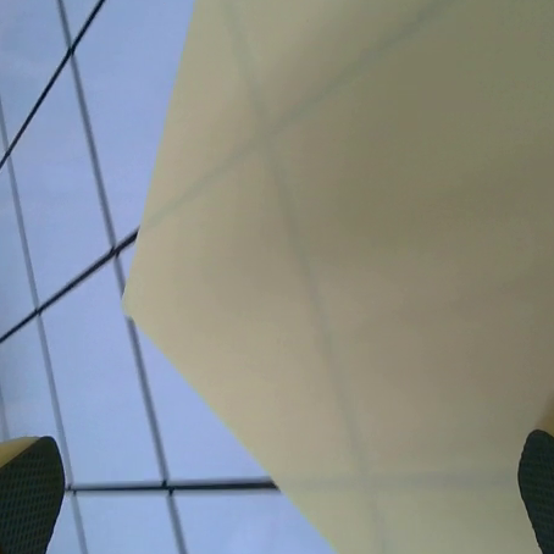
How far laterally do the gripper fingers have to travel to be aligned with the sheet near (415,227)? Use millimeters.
right 29
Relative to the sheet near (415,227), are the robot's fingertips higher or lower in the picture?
lower
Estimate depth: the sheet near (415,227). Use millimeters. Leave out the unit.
111
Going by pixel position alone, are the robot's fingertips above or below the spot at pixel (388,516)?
above
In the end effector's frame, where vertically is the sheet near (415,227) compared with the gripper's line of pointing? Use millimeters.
up 34
